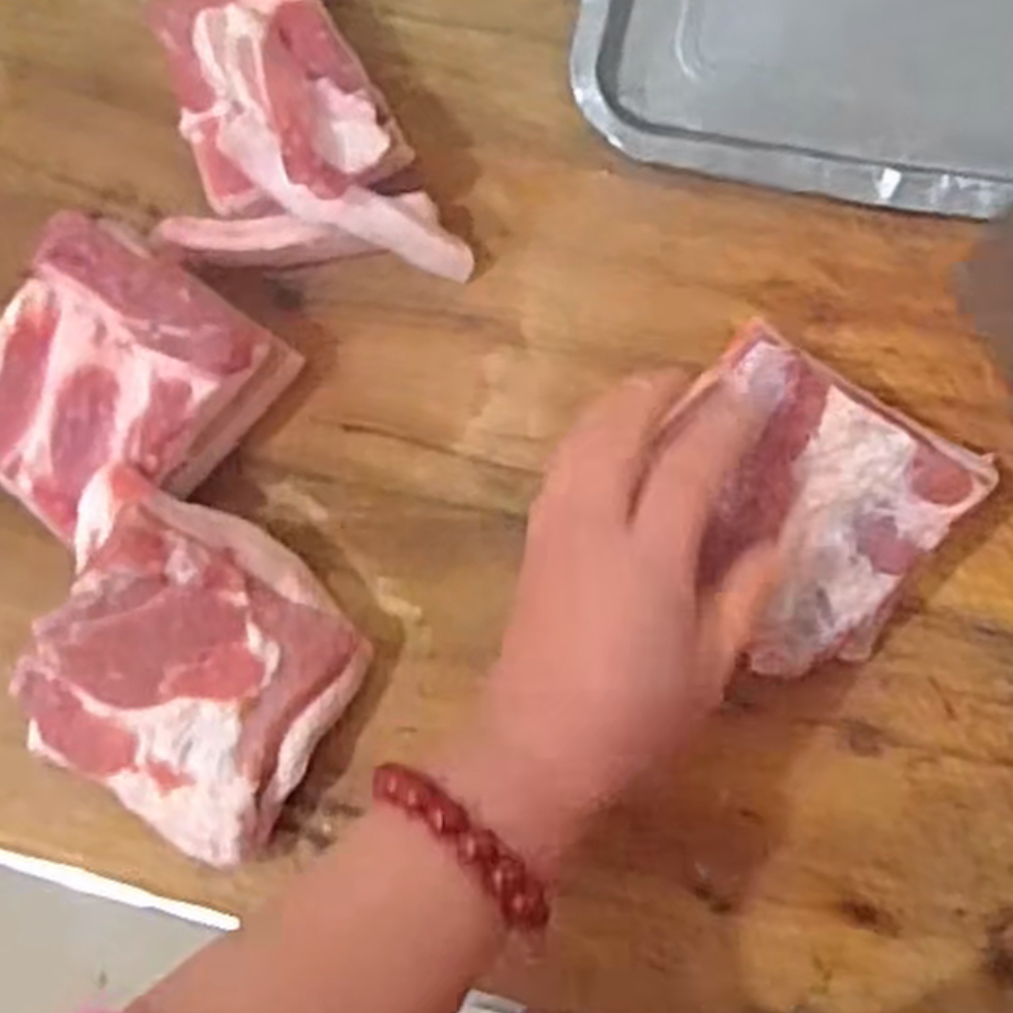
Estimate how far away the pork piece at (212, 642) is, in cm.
50.1
